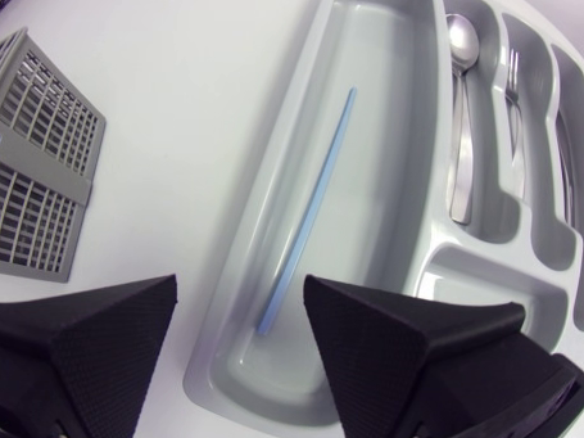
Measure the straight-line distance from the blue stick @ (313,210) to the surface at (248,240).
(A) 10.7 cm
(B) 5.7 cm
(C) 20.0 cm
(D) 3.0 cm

B

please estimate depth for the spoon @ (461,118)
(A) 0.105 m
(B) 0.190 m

B

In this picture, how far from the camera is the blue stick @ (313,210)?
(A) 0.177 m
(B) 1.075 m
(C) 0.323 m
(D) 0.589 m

A

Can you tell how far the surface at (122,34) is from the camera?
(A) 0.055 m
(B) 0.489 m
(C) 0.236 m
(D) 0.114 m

C

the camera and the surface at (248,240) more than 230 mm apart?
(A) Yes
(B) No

B

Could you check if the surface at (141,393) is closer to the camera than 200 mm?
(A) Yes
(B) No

A

